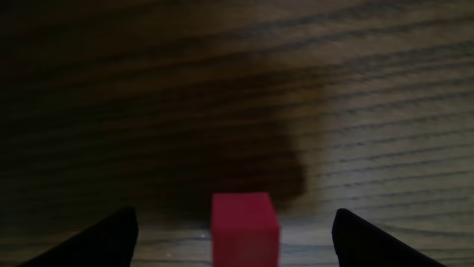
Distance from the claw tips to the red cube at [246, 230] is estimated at 2.2 centimeters.
